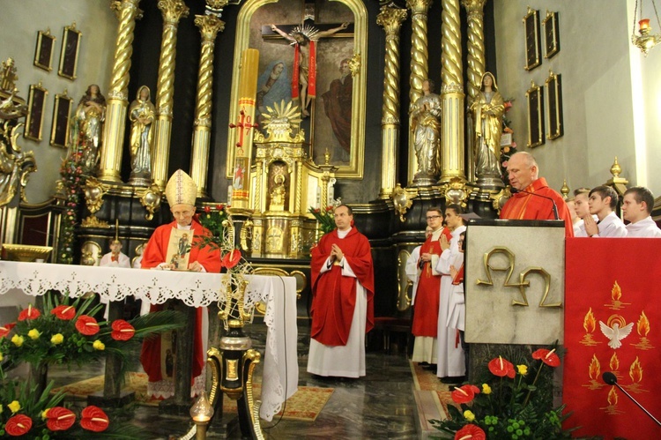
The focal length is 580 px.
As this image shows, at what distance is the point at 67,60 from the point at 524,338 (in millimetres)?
10768

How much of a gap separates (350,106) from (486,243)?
356 inches

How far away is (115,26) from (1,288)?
10.1 meters

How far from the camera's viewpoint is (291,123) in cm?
1122

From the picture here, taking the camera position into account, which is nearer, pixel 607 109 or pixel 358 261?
pixel 358 261

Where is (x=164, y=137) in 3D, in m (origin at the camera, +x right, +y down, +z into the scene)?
(-3.29, -1.64, 11.41)

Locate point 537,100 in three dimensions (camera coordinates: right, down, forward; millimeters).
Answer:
(3523, -2043, 9812)

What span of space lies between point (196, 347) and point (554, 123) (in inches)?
277

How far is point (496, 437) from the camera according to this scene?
8.85 feet

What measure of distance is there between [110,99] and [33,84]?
133cm

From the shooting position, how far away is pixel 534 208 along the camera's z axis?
12.5ft

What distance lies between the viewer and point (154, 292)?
359 centimetres

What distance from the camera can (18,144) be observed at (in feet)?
32.9

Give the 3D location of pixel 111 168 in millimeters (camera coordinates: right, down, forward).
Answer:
(-4123, -962, 10836)

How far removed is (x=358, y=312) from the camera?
20.6ft

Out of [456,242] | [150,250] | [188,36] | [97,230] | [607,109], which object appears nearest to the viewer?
[150,250]

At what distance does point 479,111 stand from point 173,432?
7820mm

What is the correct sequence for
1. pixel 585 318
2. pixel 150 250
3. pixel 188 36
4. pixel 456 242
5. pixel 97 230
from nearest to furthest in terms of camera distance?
pixel 585 318 → pixel 150 250 → pixel 456 242 → pixel 97 230 → pixel 188 36

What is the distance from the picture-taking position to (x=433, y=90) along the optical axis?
10.8 meters

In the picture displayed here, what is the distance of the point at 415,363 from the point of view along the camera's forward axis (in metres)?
7.54

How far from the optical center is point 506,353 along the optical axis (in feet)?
10.1

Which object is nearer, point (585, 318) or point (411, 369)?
point (585, 318)
